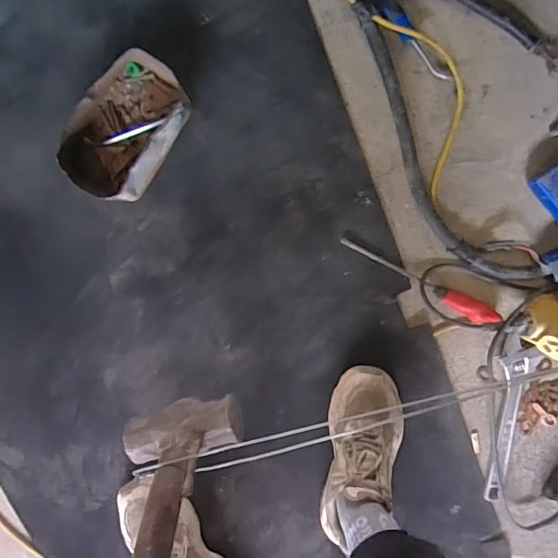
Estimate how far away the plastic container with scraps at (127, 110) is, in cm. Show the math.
Edges: (163, 62), (83, 191)
Actual size across the line of sight ≈ 19.9 cm
Size in the image = sqrt((163 - 83)^2 + (191 - 62)^2) = 152 px
Focal length ≈ 460 px
Depth = focal length * actual size / size in the image = 460 * 19.9 / 152 = 60.2 cm
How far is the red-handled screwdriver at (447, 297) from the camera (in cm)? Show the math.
Edges: (340, 239), (502, 322)
Actual size across the line of sight ≈ 26.4 cm
Size in the image = sqrt((502 - 340)^2 + (322 - 239)^2) = 182 px
Depth = focal length * actual size / size in the image = 460 * 26.4 / 182 = 66.7 cm
